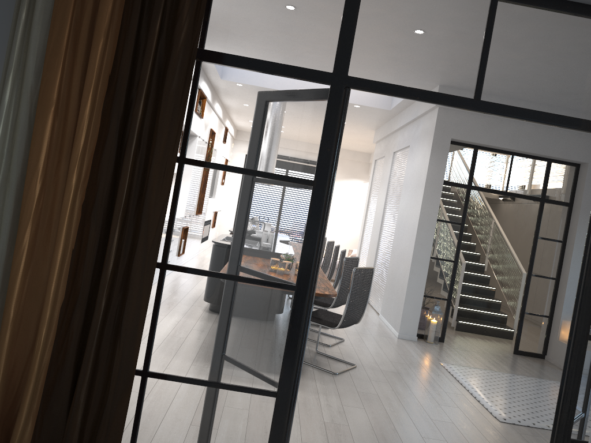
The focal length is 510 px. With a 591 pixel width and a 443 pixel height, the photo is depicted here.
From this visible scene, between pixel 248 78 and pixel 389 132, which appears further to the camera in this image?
pixel 389 132

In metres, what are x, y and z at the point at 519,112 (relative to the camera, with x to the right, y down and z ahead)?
(1.09, -0.46, 2.49)

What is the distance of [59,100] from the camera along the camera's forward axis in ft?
7.01

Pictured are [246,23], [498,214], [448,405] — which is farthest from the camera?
[498,214]

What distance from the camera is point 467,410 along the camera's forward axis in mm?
4417

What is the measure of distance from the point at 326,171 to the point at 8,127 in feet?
4.57

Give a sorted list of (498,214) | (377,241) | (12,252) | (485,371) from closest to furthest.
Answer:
1. (12,252)
2. (485,371)
3. (377,241)
4. (498,214)

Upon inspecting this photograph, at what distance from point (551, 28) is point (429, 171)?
425cm

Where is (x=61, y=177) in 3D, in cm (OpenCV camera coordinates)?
(-97, -13, 212)

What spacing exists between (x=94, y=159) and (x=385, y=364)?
4.14m

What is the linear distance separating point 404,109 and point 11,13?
22.9 ft

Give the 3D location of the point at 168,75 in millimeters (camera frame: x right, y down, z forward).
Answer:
(-514, -540, 2077)

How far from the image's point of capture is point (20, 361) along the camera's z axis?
2115 millimetres

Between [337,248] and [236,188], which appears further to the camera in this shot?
[337,248]

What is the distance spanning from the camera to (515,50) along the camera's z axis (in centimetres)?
249

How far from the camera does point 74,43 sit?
2147 millimetres

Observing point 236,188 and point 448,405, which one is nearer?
point 236,188

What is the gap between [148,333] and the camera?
2446 mm

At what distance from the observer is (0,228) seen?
2.13 meters

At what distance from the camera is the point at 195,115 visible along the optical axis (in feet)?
8.01

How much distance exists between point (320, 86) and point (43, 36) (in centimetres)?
123

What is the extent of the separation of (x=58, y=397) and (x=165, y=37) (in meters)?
1.55

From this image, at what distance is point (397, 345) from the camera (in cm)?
629
